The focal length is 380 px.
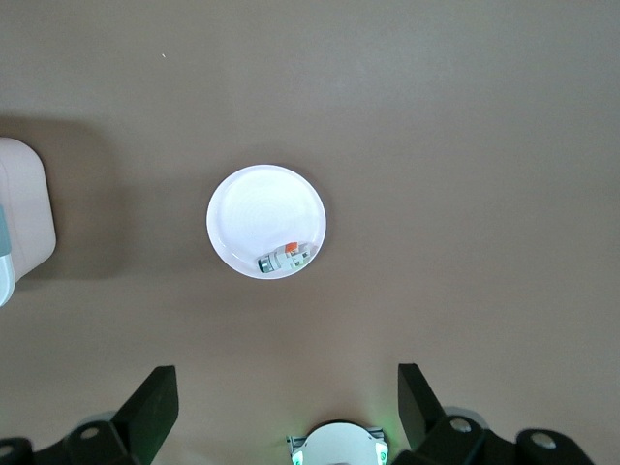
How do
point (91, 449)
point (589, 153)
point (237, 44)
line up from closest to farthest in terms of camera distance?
point (91, 449), point (237, 44), point (589, 153)

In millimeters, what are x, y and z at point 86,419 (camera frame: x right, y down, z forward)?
(-429, 354, 707)

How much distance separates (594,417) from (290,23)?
0.89 metres

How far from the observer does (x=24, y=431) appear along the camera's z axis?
28.07 inches

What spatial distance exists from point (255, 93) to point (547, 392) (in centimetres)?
74.7

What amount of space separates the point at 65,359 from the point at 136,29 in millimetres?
568

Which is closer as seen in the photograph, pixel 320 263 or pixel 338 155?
pixel 338 155

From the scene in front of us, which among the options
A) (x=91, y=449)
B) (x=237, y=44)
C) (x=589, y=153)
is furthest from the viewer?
(x=589, y=153)

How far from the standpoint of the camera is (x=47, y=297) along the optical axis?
63.1cm

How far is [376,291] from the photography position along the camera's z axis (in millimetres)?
634

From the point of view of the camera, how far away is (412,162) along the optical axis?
57.1 cm

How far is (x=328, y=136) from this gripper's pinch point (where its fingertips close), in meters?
0.45

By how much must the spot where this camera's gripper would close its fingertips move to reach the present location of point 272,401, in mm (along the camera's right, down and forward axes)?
(-63, 254, 535)

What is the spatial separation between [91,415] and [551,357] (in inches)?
34.04

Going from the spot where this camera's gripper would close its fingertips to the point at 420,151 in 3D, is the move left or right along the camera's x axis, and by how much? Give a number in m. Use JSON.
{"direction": "right", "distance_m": 0.175}

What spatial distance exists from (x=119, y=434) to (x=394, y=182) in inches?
20.63

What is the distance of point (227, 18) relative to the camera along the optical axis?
0.51m

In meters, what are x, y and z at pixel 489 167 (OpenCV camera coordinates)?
(0.273, -0.103, 0.575)

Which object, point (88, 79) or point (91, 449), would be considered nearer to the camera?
point (91, 449)

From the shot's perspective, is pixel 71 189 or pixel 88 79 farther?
pixel 71 189

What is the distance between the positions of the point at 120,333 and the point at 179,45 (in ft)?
1.58

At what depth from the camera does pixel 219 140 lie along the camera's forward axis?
56.0cm

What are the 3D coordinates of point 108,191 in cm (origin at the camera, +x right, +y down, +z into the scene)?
(-31.6, -6.6, 57.9)

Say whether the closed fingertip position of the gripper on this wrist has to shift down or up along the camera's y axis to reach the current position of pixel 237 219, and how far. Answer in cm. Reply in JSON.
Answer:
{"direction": "up", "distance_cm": 8.3}

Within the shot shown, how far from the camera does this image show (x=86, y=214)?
589mm

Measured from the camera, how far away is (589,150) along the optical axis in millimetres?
569

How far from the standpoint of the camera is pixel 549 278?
631 millimetres
